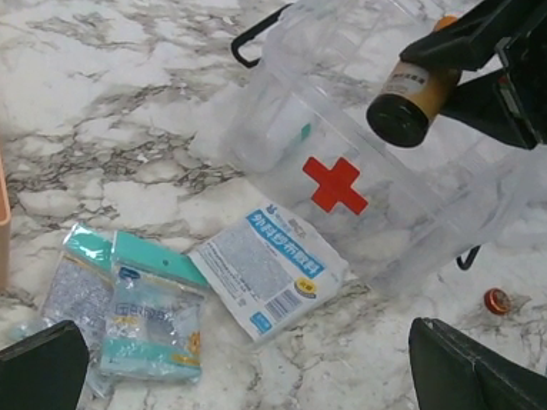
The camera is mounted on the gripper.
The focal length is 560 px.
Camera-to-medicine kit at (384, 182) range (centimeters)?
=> 40.5
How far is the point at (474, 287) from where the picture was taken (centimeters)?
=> 52.4
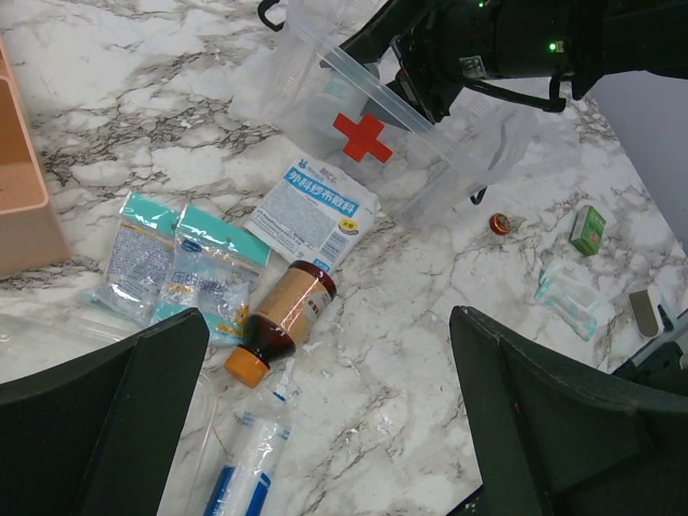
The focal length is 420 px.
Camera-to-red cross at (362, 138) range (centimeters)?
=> 36.4
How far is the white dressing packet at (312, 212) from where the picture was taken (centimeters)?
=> 37.4
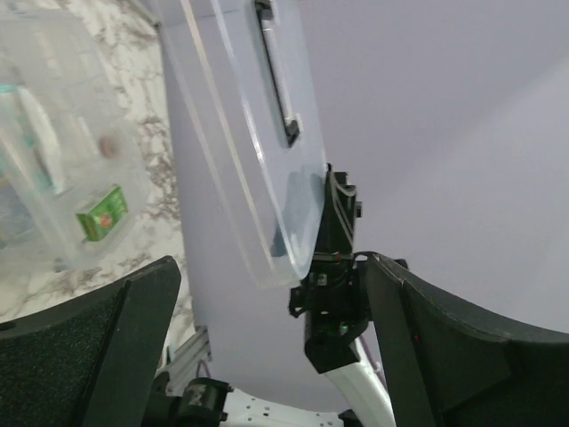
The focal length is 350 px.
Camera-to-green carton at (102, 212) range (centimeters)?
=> 34.2
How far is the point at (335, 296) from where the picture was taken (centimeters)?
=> 39.1
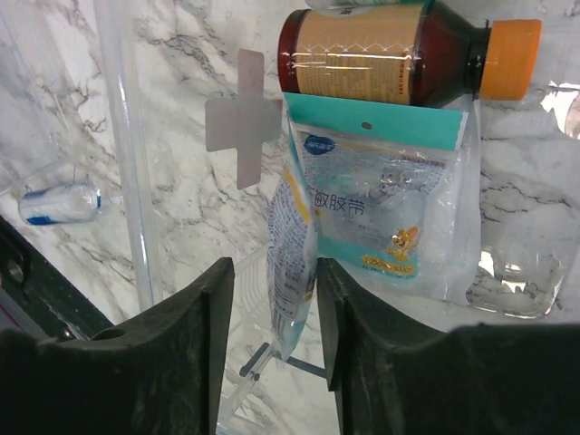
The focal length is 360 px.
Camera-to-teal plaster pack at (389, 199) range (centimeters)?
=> 16.0
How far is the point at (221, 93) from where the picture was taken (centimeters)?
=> 22.8
